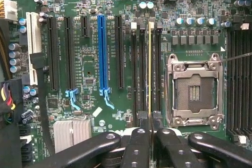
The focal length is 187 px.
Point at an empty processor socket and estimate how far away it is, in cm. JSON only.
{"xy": [194, 89], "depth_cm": 24.2}
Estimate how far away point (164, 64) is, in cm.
24.0
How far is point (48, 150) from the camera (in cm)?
23.5
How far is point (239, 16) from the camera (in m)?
0.237
